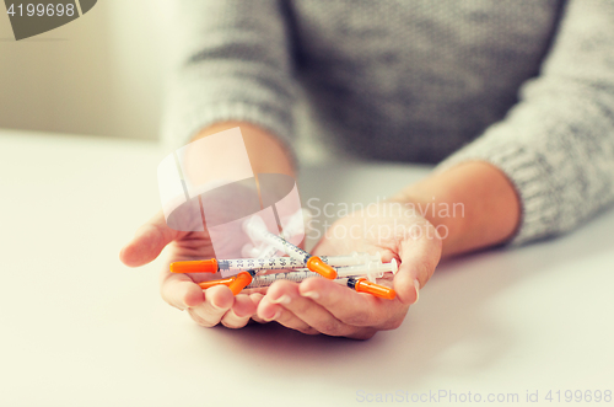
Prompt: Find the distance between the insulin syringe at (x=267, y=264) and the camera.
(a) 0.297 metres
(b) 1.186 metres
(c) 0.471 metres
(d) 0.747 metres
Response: c

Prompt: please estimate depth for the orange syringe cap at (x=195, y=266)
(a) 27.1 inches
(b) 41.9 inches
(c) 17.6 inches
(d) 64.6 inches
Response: c

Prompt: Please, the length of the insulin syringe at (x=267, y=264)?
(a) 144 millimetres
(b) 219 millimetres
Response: a

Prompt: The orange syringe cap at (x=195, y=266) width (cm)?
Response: 0.7 centimetres

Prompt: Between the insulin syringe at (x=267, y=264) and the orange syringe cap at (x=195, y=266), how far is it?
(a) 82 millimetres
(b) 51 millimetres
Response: b

